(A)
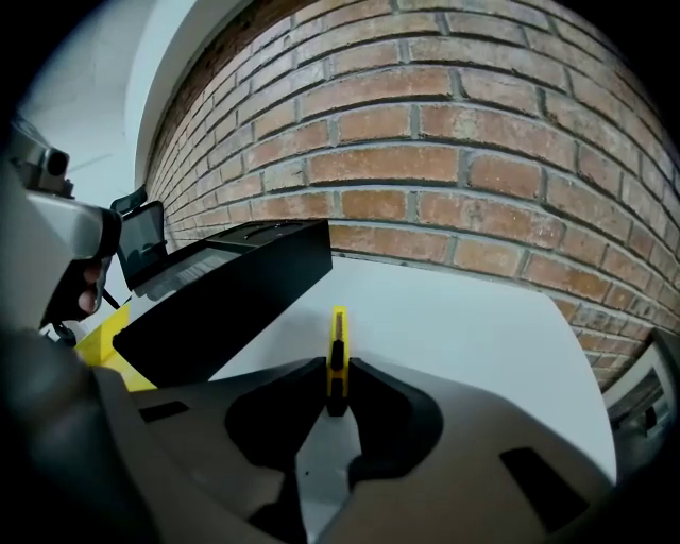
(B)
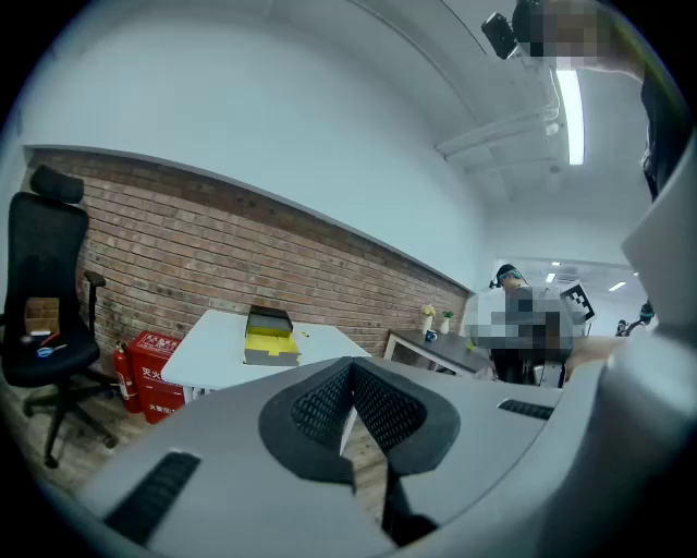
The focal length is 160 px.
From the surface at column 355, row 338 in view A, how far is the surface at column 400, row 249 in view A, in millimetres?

About 164 mm, straight-line.

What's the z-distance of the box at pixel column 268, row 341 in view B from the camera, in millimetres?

Depth: 629 mm.

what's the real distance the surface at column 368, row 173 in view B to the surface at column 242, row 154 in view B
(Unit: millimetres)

Straight line: 777 mm.

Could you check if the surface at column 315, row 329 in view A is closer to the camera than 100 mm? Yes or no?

No.

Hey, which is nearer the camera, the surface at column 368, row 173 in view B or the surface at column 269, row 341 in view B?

The surface at column 269, row 341 in view B sits closer.

